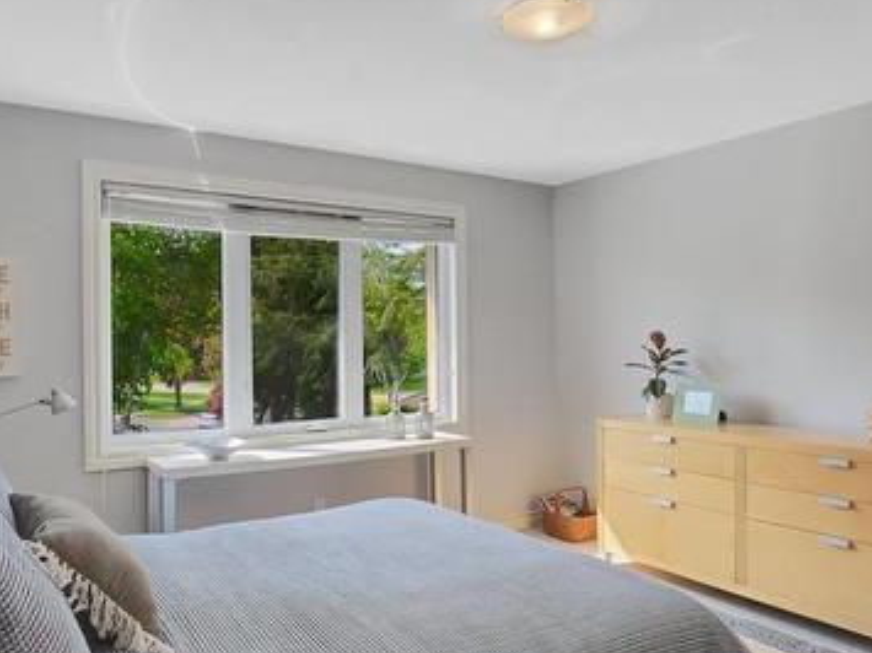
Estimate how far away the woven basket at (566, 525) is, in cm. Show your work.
Endpoints: (542, 526), (597, 528)
Real size: about 32.9 cm
Size in the image = sqrt((597 - 542)^2 + (528 - 526)^2) = 55 px
Focal length: about 720 px
Depth = focal length * real size / size in the image = 720 * 32.9 / 55 = 430.7 cm
